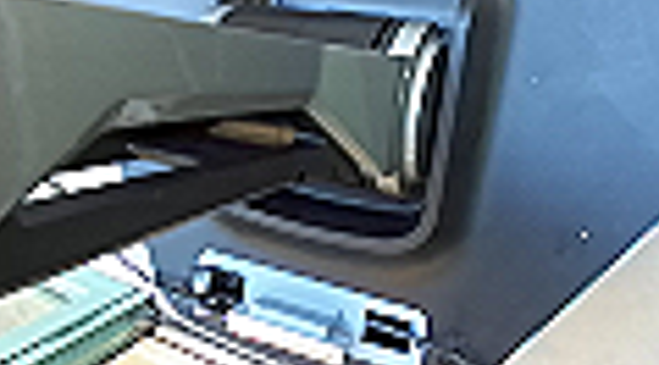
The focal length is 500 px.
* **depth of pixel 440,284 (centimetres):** 40
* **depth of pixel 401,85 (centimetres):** 32
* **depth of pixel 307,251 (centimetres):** 45
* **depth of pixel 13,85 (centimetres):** 12
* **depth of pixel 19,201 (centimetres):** 13
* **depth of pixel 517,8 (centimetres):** 36
